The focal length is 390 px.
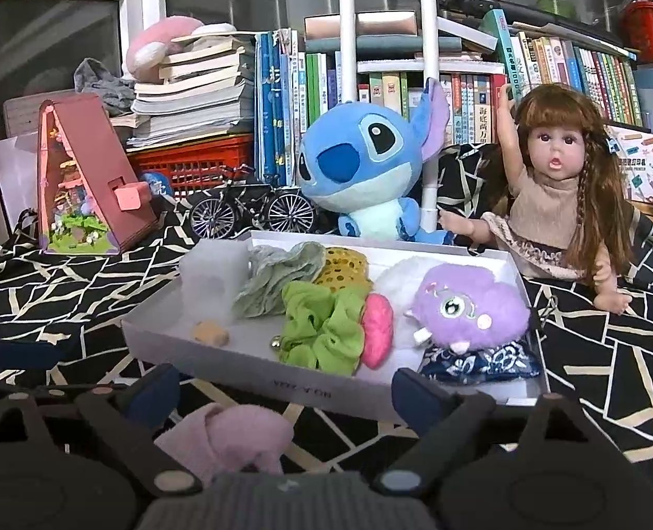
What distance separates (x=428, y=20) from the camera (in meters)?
0.408

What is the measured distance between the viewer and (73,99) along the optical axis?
43.5 centimetres

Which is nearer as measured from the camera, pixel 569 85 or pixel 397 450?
pixel 397 450

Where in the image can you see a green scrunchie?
(324, 327)

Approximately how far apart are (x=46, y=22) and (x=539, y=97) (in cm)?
83.9

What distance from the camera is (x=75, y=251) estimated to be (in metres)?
0.504

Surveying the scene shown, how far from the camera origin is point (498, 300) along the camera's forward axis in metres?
0.222

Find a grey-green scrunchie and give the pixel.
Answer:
(277, 278)

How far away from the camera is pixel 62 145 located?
1.496 feet

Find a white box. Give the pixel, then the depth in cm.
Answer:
(240,355), 23.0 cm

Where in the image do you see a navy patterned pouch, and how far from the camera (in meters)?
(480, 364), 0.217 meters

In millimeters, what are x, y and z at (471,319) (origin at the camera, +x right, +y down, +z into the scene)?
(88, 32, 222)

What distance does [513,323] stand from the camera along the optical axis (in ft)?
0.703

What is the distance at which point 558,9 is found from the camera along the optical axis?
1.783ft

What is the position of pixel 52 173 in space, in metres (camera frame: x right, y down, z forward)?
(-0.406, -0.143, 0.465)

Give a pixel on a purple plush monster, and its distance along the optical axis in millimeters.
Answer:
[470,306], 227 millimeters

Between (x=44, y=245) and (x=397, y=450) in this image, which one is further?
(x=44, y=245)

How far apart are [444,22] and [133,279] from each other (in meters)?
0.509

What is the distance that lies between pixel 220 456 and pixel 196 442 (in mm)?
15

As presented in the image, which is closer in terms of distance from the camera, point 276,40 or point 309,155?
point 309,155

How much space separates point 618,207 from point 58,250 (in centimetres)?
75.6

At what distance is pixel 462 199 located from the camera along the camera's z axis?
1.600ft
